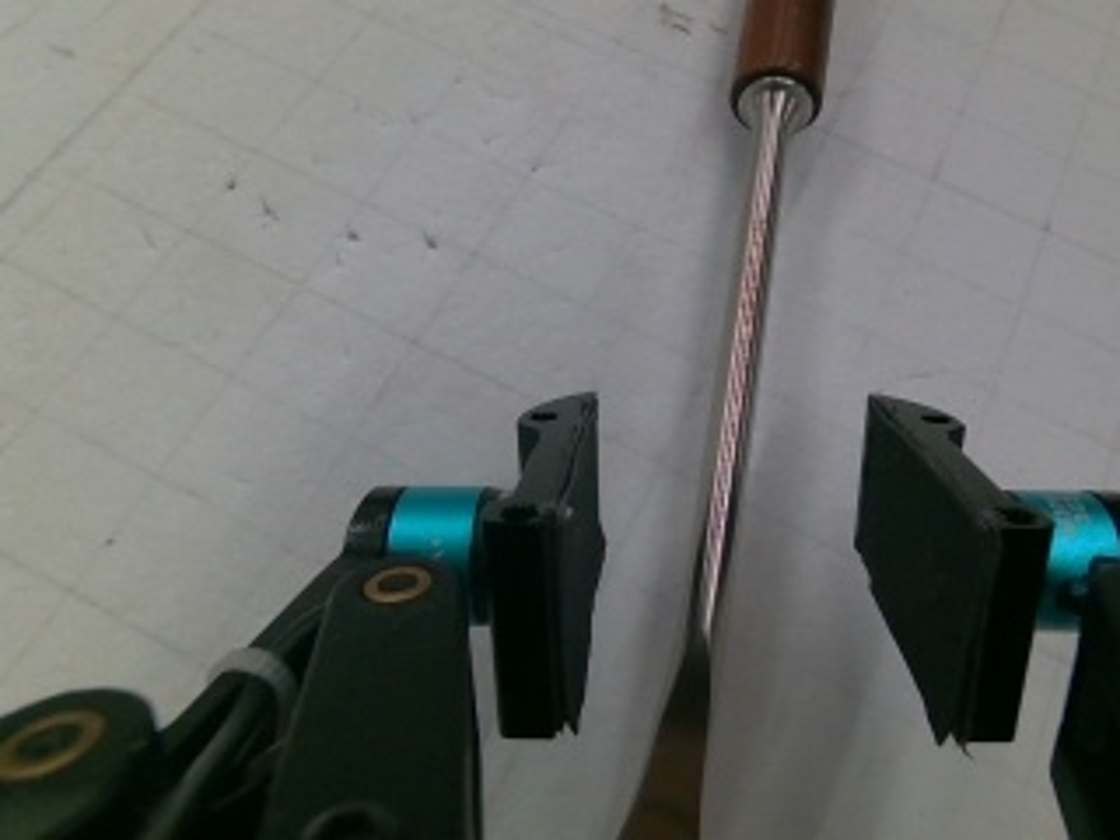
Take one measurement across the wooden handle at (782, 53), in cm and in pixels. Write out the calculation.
Physical span ≈ 1.6 cm
Endpoints: (741, 48), (824, 59)
Apparent span = √((824 − 741)² + (59 − 48)²) = 84 px
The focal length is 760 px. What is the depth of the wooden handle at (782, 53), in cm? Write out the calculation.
Depth = focal length × physical span / apparent span = 760 × 1.6 / 84 = 14.5 cm
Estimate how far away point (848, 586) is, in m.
0.125
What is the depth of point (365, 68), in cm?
15.2
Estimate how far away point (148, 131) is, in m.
0.144
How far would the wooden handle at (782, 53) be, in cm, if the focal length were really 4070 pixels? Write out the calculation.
Depth = focal length × physical span / apparent span = 4070 × 1.6 / 84 = 77.5 cm
